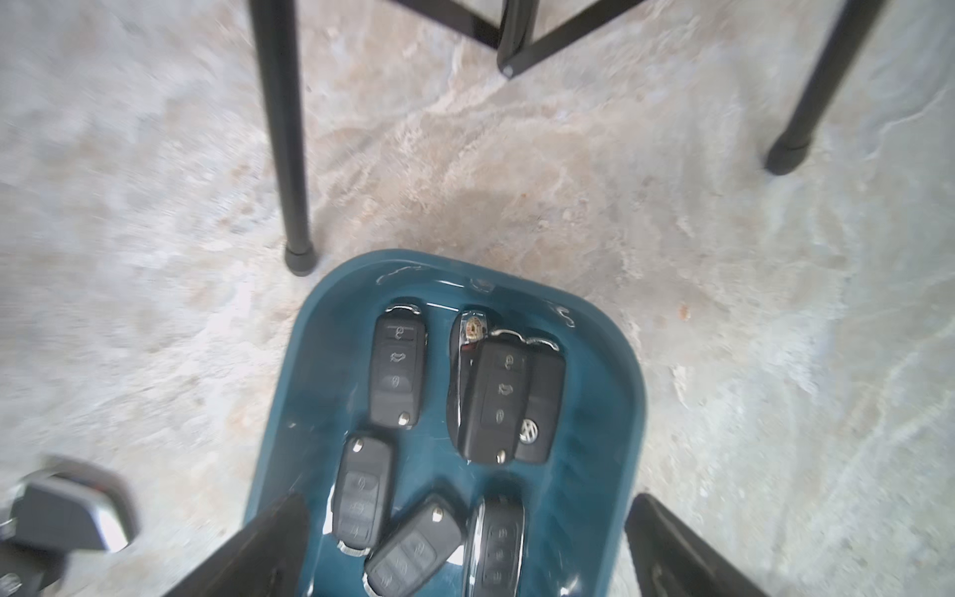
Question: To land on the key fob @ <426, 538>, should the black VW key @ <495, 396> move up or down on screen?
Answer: Down

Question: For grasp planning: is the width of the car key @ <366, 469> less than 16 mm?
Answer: Nope

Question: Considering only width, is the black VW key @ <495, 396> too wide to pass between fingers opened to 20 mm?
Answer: Yep

